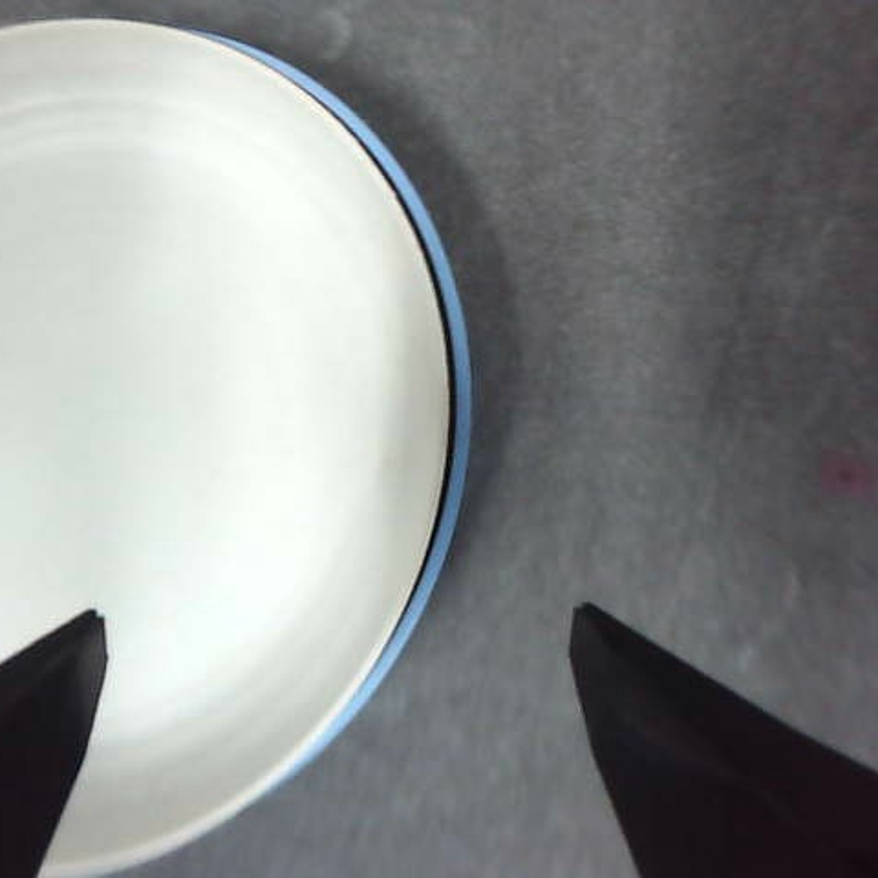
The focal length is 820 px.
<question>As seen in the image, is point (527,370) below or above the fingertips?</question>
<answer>above</answer>
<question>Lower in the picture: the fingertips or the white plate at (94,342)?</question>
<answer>the fingertips</answer>
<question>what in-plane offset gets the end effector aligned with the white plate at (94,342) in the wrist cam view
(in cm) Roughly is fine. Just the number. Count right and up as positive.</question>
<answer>[-7, +1]</answer>
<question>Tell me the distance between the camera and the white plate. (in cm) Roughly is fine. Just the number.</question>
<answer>23</answer>
